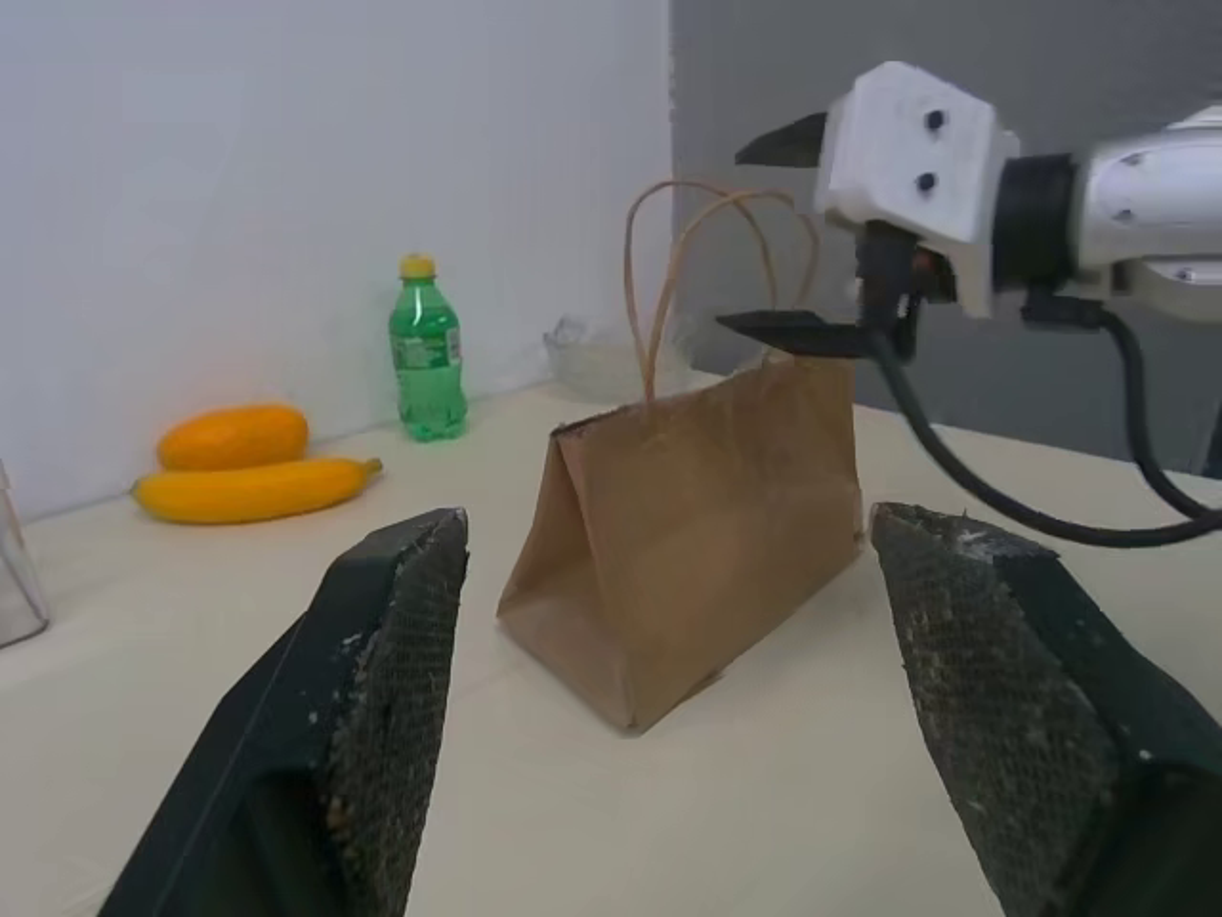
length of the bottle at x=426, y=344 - 165 mm
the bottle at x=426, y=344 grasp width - 59 mm
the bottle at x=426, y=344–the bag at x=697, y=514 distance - 390 mm
